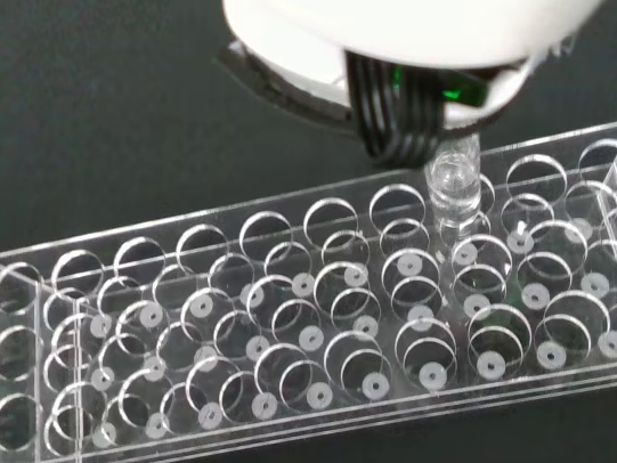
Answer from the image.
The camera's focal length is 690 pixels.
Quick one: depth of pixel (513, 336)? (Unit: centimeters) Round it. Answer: Close to 28 centimeters.
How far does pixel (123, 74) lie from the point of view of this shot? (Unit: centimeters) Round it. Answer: I'd say 37 centimeters.
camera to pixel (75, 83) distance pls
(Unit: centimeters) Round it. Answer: The camera is 37 centimeters from pixel (75, 83).
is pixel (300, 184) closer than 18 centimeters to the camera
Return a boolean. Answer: false
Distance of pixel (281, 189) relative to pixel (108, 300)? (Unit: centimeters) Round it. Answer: 9 centimeters or so.
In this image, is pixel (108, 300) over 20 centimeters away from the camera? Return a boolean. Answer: true
